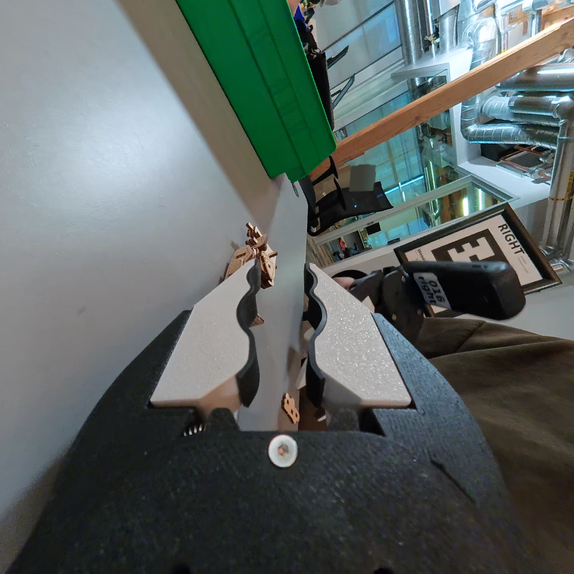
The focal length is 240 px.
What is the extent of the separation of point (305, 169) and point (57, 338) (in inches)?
13.13

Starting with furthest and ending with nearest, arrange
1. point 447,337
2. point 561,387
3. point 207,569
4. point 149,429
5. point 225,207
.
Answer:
point 447,337, point 561,387, point 225,207, point 149,429, point 207,569

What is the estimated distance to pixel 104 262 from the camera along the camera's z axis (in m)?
0.100

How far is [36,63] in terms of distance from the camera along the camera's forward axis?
0.101 meters

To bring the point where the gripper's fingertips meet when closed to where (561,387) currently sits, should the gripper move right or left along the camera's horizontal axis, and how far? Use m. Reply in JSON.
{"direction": "right", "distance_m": 0.290}

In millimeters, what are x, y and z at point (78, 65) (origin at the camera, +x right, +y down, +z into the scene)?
(-103, -109, 119)

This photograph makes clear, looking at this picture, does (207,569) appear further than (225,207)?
No

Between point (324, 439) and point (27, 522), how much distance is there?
0.264 feet

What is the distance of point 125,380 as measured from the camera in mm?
68

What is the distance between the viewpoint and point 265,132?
318mm

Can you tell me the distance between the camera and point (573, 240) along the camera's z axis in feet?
7.113

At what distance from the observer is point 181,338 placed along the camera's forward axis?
0.082 metres

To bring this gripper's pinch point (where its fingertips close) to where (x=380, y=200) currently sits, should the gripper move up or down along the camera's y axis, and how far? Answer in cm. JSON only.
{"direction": "up", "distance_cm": 66.9}

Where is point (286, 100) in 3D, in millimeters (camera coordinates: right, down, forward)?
(-1, -225, 290)

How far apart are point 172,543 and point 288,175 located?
0.371 metres

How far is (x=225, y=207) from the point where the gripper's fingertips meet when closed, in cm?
9.4

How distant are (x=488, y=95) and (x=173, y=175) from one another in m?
4.428

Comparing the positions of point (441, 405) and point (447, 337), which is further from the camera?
point (447, 337)

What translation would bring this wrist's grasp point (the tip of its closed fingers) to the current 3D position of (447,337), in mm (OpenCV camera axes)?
(254, 94, 227)

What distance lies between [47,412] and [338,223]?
15.601 feet

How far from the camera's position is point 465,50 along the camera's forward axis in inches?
117.98

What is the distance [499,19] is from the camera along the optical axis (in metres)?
2.610

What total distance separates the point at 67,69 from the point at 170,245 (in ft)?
0.295

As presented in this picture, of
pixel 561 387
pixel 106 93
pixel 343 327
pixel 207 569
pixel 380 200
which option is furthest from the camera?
pixel 380 200

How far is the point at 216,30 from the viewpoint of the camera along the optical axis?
260 mm

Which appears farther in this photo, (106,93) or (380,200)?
(380,200)

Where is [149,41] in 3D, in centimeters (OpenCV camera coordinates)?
(-10.4, -18.7, 18.3)
